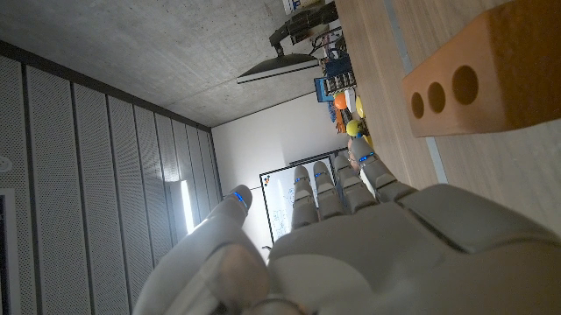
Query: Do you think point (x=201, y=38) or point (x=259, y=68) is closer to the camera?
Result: point (x=259, y=68)
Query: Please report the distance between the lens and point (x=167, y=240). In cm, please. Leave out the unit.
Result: 164.3
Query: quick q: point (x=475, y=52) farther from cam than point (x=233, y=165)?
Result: Nope
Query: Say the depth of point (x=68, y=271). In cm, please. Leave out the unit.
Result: 103.7
